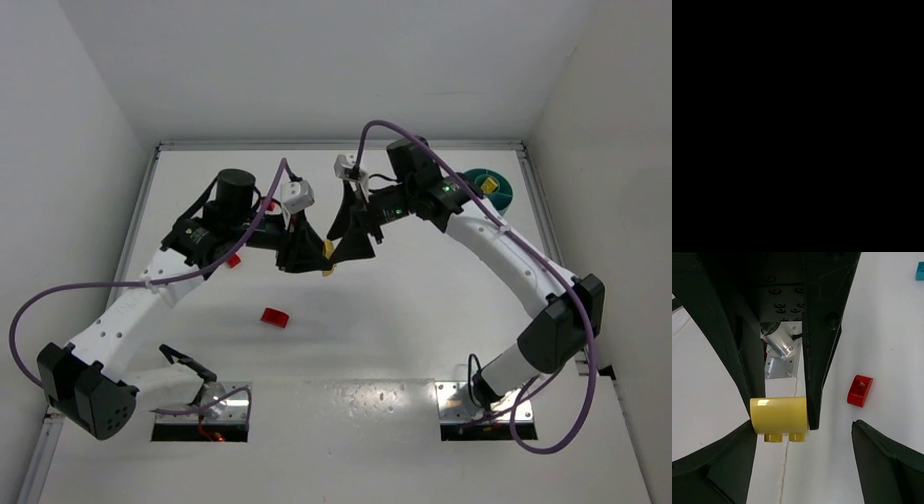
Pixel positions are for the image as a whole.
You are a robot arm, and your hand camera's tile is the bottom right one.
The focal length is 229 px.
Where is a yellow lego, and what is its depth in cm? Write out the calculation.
Pixel: (779, 416)
Edge pixels: (751, 420), (807, 419)
Apparent span = √((807 − 751)² + (420 − 419)²) = 56 px
Real span ≈ 3.2 cm
Distance from the camera = focal length × real span ÷ apparent span = 229 × 3.2 ÷ 56 = 13.1 cm
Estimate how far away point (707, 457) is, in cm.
8.6
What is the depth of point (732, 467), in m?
0.099
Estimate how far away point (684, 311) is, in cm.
78.5
